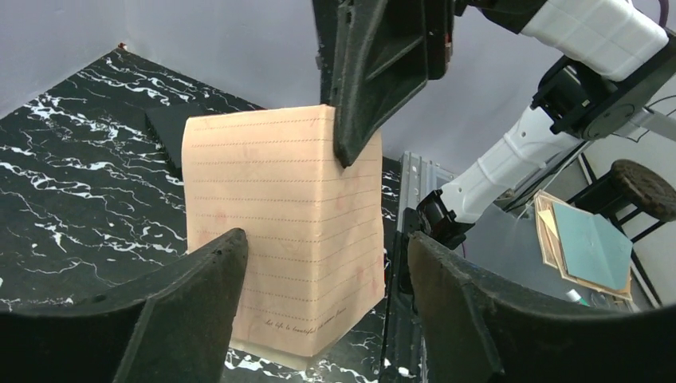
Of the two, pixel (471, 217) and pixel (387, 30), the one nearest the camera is pixel (387, 30).
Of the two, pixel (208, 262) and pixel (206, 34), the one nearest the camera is pixel (208, 262).
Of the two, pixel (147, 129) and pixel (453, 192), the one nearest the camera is pixel (453, 192).
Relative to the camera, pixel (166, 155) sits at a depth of 0.620m.
